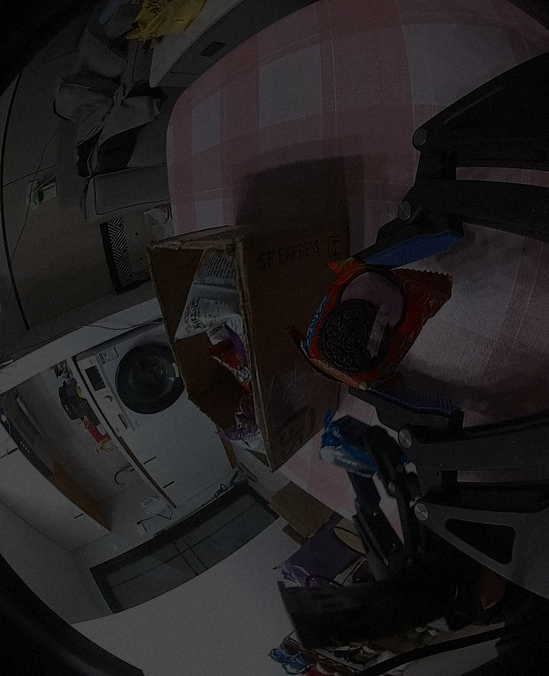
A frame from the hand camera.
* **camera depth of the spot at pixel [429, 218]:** 70 millimetres.
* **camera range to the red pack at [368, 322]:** 108 millimetres.
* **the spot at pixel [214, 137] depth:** 284 millimetres.
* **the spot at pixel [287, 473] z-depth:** 525 millimetres.
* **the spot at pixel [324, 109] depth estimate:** 174 millimetres.
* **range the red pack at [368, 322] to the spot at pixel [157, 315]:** 2091 millimetres.
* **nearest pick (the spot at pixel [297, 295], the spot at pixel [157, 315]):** The spot at pixel [297, 295].
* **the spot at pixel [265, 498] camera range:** 2640 millimetres.
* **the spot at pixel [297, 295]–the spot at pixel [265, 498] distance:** 3261 millimetres.
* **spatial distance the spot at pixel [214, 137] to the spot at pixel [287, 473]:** 657 millimetres.
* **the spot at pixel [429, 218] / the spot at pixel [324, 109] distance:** 193 millimetres.
